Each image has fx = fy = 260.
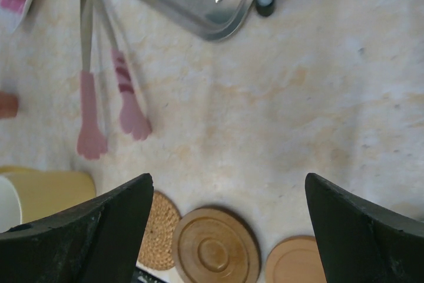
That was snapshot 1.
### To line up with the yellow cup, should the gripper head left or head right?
left

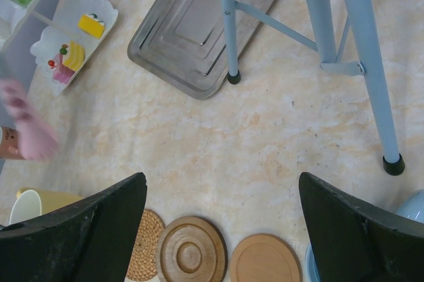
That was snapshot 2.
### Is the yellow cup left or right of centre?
left

